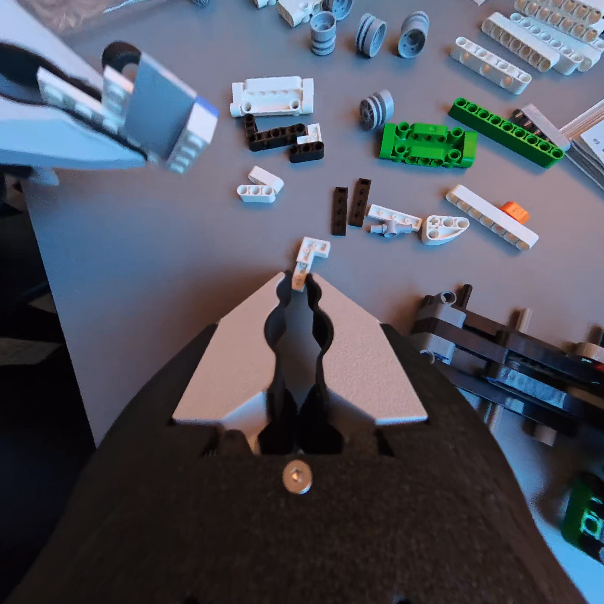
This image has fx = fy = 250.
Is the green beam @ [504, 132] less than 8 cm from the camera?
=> no
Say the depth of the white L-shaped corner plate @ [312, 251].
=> 15.2 cm
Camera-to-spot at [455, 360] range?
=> 13.9 cm
